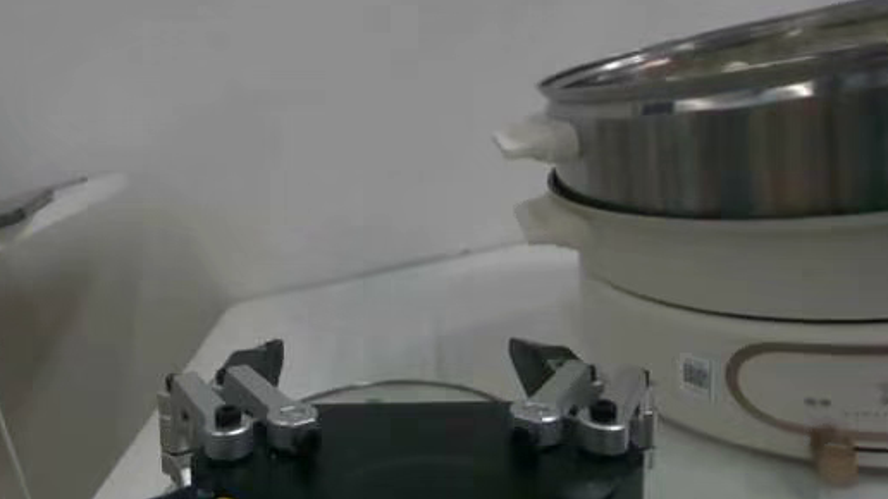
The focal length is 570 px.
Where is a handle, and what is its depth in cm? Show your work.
Position in the image: (541, 140)
Edges: (494, 138), (577, 138)
Size in pixels = 577 − 494 = 83 px
Physical size ≈ 5.6 cm
Distance = focal length × physical size ÷ size in pixels = 570 × 5.6 ÷ 83 = 38.5 cm
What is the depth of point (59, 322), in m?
0.808
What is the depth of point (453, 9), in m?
0.664
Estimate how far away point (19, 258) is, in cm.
78.6
